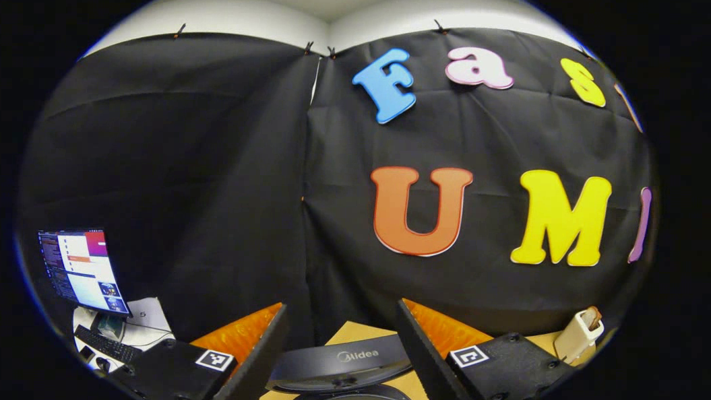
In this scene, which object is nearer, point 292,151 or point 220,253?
point 220,253

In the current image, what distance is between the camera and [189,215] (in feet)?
1.83

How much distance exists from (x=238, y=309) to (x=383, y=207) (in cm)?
72.4

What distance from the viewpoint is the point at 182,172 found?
521mm

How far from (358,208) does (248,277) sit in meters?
0.51

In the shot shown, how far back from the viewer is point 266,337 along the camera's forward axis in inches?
3.36

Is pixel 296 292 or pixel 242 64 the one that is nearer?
pixel 242 64

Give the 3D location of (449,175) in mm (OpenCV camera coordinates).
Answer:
(273, -84, 574)

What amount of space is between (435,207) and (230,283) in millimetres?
782

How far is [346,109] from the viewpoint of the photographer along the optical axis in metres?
0.78

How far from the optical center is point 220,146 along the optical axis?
1.979 feet

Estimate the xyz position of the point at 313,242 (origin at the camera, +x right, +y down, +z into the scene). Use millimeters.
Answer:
(-163, 187, 796)

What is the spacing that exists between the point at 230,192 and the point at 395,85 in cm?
72.2

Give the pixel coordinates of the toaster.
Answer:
[579,334]

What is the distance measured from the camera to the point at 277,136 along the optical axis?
74.8cm

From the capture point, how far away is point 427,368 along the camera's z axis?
2.63 inches

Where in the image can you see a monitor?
(80, 270)

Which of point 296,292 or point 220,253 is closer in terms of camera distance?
point 220,253

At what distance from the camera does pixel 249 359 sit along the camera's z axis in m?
0.06
